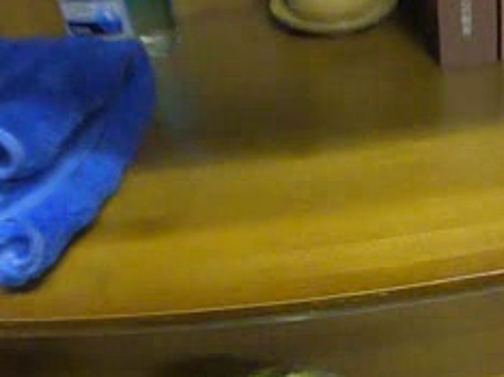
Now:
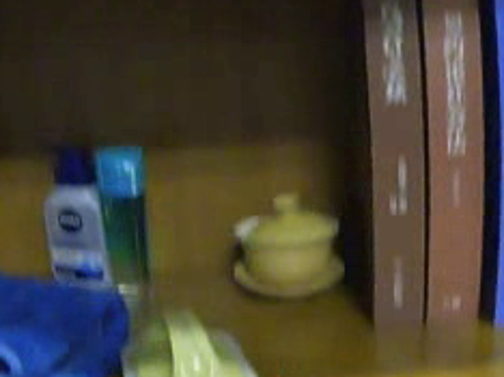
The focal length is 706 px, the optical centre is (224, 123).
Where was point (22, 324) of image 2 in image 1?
[24, 96]
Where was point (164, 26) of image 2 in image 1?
out of view
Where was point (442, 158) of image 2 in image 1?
out of view
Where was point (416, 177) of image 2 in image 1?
out of view
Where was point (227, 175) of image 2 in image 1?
out of view
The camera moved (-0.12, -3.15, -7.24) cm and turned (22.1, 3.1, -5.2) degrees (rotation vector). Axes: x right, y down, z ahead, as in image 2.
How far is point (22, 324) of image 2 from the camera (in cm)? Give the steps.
Same point in image 1: (24, 96)
Lens distortion: too large to triangulate
Depth ≈ 38.3 cm
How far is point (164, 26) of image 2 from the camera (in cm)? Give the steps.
Same point in image 1: out of view, so can't triangulate
Depth ≈ 60.3 cm
